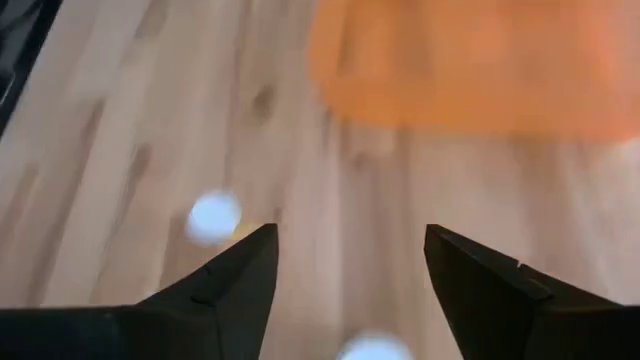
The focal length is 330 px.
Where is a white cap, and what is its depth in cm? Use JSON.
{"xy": [216, 211], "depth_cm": 24.8}
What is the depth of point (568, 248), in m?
0.21
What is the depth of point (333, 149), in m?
0.26
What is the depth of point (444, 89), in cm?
27.2
